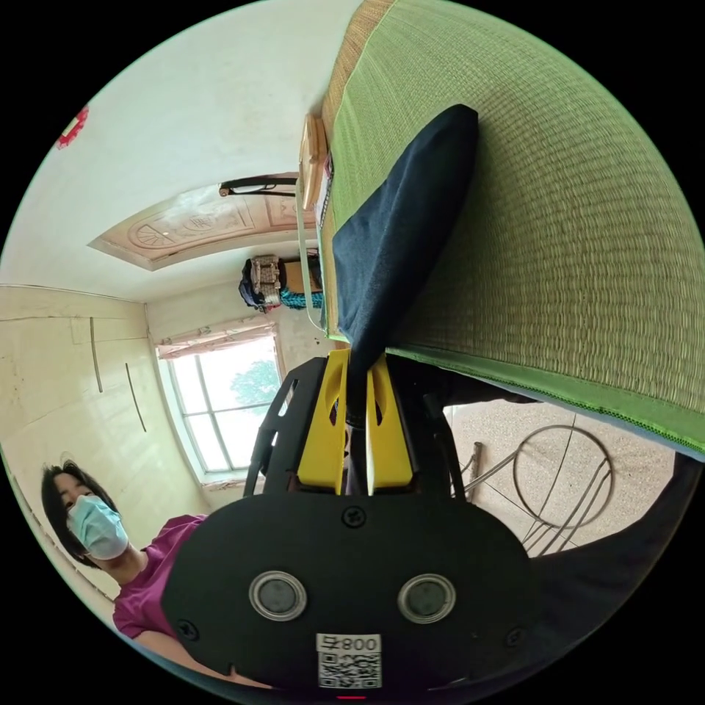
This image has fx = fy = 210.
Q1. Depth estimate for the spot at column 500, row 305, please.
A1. Around 6.7 inches

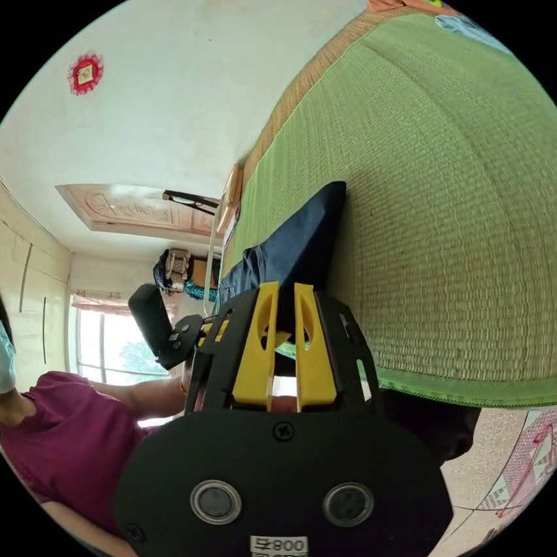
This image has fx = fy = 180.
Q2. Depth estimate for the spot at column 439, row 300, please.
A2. Around 5.6 inches

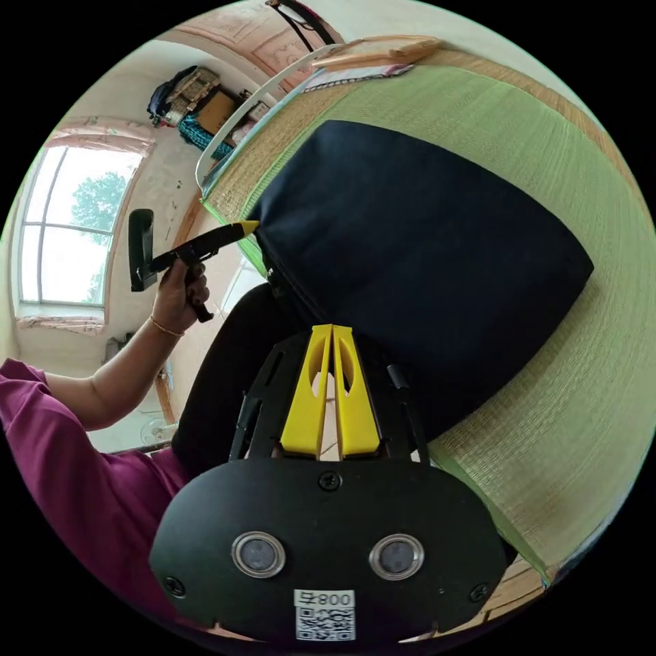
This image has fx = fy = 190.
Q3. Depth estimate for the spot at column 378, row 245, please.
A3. Around 8.1 inches

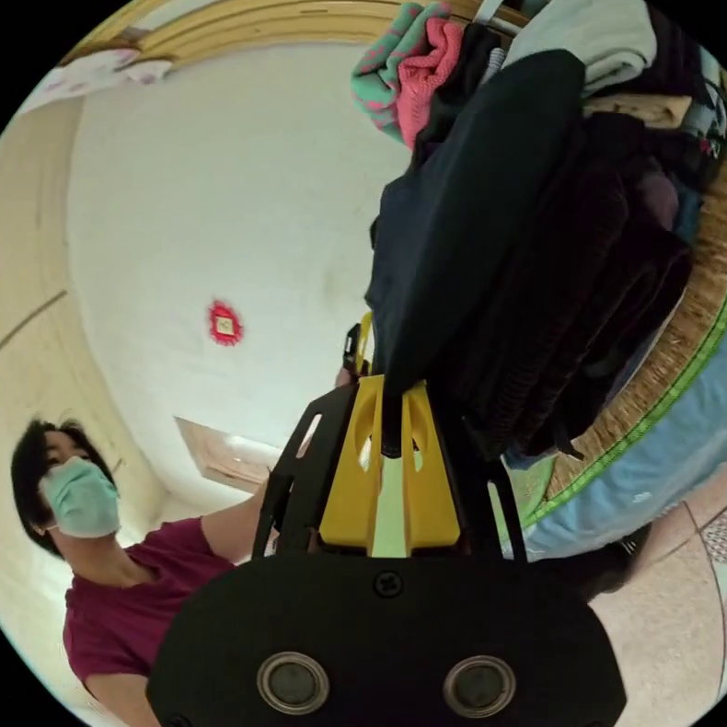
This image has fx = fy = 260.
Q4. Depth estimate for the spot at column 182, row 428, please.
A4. Around 89.3 inches

